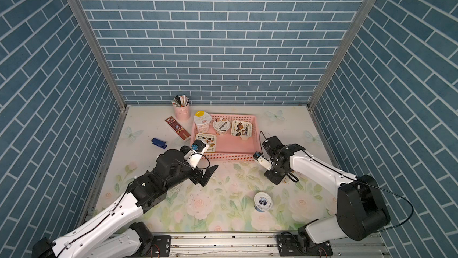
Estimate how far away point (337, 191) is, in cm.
45.6
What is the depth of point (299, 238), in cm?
67.8
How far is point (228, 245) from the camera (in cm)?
76.5
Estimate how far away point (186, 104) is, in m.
1.095
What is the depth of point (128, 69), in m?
1.071
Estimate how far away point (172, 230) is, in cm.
79.2
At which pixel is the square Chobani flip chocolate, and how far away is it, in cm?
(239, 127), 106.6 cm
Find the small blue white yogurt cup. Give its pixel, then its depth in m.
(263, 201), 0.808 m
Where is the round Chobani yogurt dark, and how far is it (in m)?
(221, 126), 1.059 m
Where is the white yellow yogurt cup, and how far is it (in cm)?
(203, 119), 102.6 cm
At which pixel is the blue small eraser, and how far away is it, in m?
(160, 143), 1.033 m
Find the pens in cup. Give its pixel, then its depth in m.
(178, 101), 1.115 m
